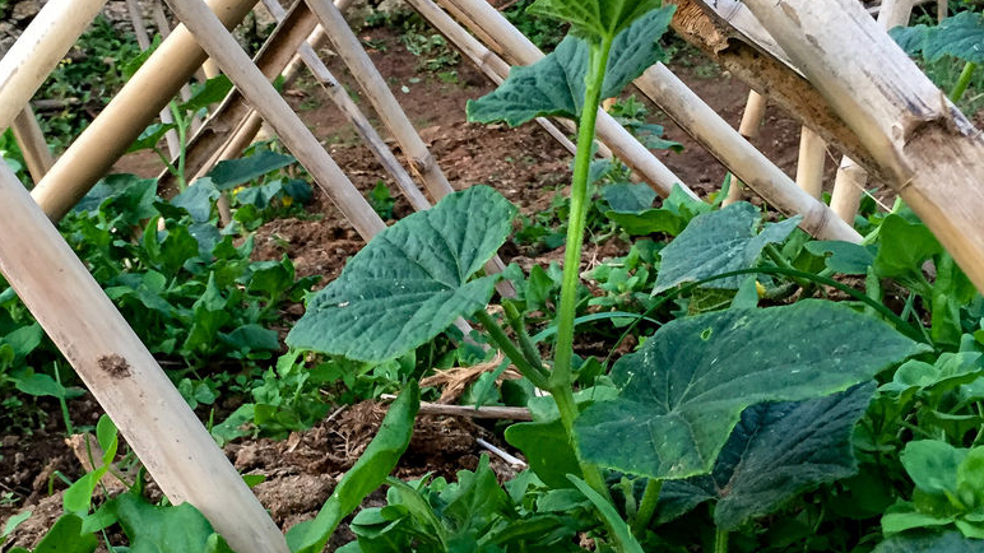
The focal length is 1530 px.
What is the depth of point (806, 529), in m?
0.739
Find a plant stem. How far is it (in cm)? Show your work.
Location: (576, 226)
Edges: (560, 412), (606, 36)
Span in the image = √((606 − 560)² + (412 − 36)²) = 379 px
Physical span ≈ 17.0 cm
Distance from the camera = focal length × physical span / span in the image = 1530 × 17.0 / 379 = 68.6 cm
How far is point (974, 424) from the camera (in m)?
0.753
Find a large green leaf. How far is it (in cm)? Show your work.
Location: (727, 379)
Edges: (576, 441), (883, 320)
Span in the image = √((883 − 576)² + (441 − 320)²) = 330 px
Physical span ≈ 14.2 cm
Distance from the camera = focal length × physical span / span in the image = 1530 × 14.2 / 330 = 65.8 cm
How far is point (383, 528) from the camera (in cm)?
81.0
